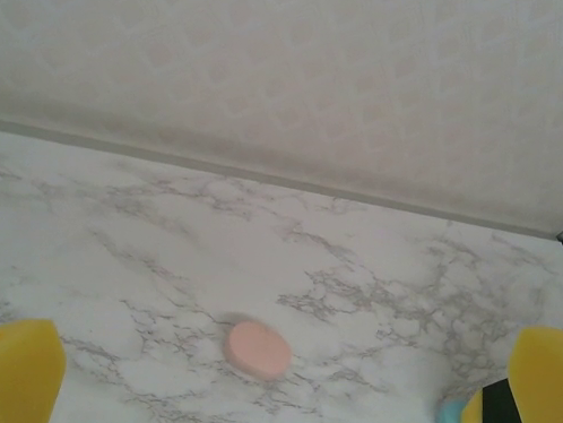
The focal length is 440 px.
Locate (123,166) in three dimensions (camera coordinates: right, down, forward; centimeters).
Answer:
(-17.7, -5.0, 49.3)

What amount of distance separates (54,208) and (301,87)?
0.940 feet

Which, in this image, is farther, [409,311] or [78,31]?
[409,311]

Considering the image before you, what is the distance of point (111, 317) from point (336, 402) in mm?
219

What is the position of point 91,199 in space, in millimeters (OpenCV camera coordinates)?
(-195, -12, 449)

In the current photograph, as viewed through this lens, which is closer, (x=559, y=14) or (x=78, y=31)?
(x=78, y=31)

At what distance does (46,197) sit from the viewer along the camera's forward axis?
0.43 metres

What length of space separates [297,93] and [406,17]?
13.7 centimetres

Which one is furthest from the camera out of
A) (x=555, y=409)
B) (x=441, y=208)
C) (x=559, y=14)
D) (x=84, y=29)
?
(x=441, y=208)

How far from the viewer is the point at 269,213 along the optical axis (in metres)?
0.54

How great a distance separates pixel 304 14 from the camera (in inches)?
16.85

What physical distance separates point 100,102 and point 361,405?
1.365ft

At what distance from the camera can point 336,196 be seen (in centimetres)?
61.2

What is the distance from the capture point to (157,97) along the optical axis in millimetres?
487

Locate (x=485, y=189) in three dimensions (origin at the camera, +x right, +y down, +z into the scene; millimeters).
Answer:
(315, -34, 678)

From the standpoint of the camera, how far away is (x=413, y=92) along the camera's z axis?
0.52m

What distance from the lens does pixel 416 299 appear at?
0.54 meters

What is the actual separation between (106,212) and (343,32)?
0.30m

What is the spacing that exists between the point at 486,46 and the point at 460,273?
29.3 cm

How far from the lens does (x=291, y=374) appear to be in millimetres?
412

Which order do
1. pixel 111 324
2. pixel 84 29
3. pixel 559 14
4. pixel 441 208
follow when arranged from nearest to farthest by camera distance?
pixel 111 324 → pixel 84 29 → pixel 559 14 → pixel 441 208

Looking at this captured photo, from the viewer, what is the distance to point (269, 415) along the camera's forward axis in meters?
0.38

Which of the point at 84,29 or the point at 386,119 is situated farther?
the point at 386,119
